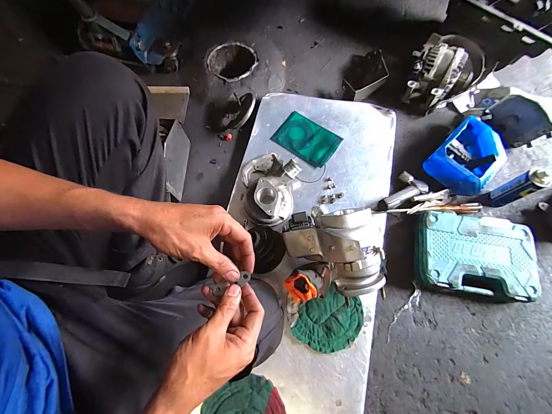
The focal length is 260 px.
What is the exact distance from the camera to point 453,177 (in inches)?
28.10

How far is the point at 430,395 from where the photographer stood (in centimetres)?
59.7

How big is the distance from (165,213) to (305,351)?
48.8 cm

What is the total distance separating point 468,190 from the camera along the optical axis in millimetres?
705

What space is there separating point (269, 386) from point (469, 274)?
53.5 cm

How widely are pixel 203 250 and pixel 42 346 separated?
240 millimetres

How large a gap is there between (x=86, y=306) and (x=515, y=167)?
1.101m

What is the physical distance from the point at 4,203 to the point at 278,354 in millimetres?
558

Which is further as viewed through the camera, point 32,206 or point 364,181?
point 364,181

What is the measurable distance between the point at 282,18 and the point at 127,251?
39.93 inches

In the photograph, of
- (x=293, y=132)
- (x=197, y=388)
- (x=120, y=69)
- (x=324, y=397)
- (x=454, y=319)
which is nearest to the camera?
(x=197, y=388)

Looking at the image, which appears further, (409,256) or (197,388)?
(409,256)

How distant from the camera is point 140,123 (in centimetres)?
38.5

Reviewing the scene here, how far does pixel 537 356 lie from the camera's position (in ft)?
2.014

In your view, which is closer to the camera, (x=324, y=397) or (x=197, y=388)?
(x=197, y=388)

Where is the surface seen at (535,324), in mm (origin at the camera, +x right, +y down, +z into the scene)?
(627, 283, 638)

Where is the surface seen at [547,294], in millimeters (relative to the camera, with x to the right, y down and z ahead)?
(681, 219, 663)

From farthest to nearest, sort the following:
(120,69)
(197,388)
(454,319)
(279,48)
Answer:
(279,48), (454,319), (120,69), (197,388)

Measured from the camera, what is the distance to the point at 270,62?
91.6cm

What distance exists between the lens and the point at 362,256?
508mm

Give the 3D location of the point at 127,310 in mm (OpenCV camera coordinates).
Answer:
(-231, 160, 409)

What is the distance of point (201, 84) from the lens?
0.903 meters

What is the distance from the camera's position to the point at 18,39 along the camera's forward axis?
0.783 m
